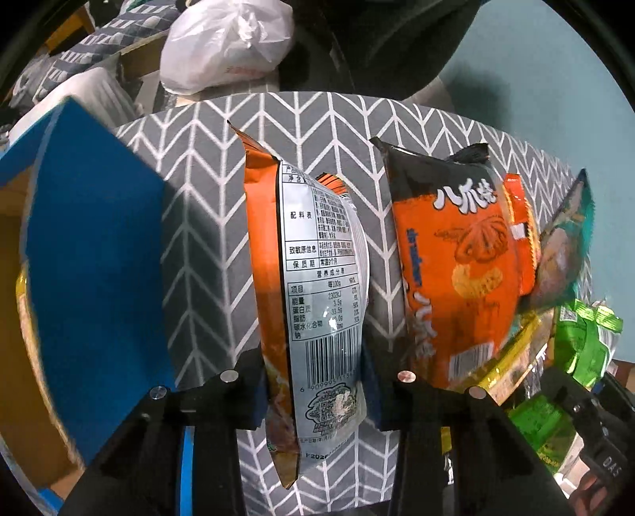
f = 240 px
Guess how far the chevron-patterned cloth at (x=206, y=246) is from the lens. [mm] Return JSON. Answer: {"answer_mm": 138}
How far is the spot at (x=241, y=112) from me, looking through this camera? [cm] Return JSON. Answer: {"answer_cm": 14.2}
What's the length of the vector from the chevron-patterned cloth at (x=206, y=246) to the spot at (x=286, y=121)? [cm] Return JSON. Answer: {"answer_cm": 10.0}
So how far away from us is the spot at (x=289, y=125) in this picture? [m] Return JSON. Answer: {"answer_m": 0.146}
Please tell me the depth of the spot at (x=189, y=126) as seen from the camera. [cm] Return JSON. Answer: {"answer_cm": 13.7}
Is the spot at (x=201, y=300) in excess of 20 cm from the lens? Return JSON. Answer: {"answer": false}
